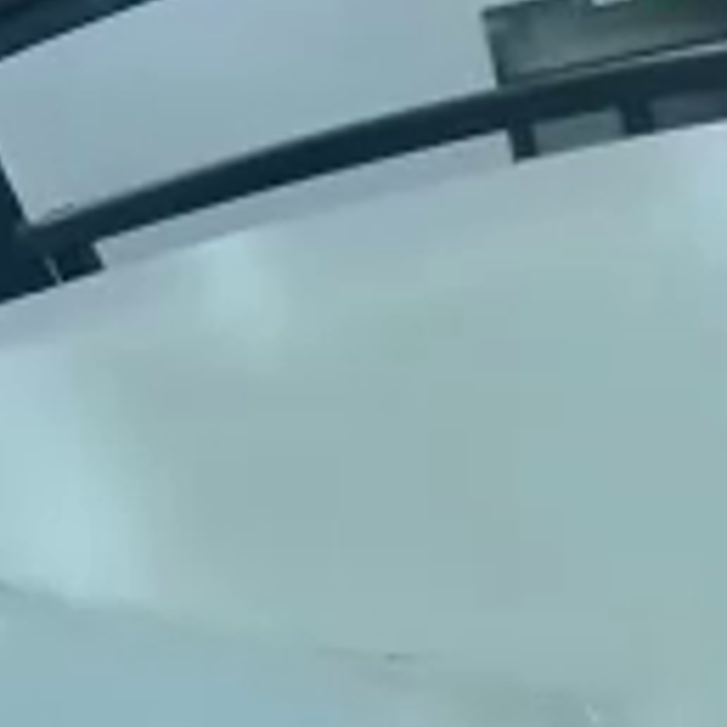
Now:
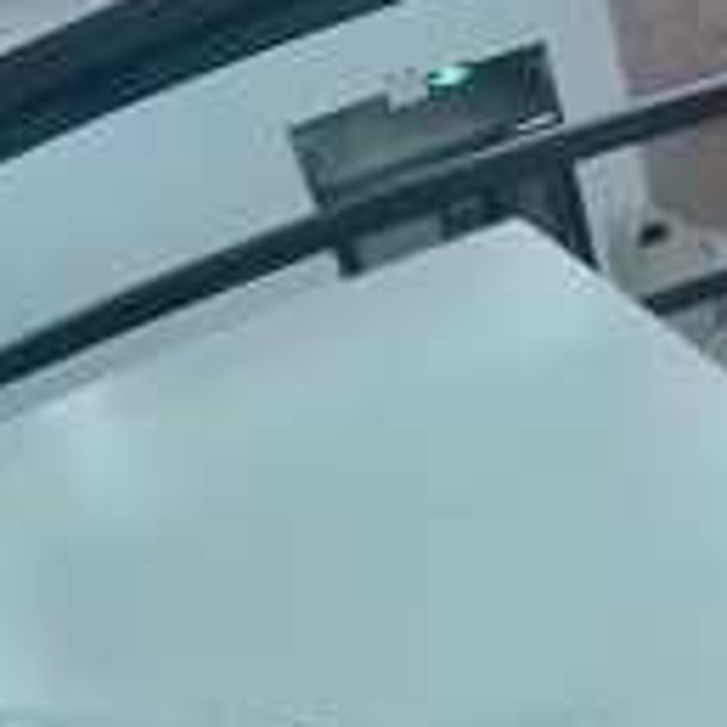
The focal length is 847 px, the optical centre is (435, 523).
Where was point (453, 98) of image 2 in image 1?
[657, 3]
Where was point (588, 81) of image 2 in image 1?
out of view
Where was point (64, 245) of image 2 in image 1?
[240, 97]
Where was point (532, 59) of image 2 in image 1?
out of view
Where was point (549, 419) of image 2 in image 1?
out of view
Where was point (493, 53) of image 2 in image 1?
out of view
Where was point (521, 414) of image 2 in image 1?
out of view
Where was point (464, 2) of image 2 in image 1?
out of view
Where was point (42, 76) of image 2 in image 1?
out of view
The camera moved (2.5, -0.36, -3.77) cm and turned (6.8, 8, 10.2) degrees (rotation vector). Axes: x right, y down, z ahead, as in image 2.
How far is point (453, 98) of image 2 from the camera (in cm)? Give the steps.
Same point in image 1: (657, 3)
Lens distortion: too large to triangulate
Depth ≈ 547.3 cm
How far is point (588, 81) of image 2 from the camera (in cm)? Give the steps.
Same point in image 1: out of view, so can't triangulate
Depth ≈ 557.9 cm
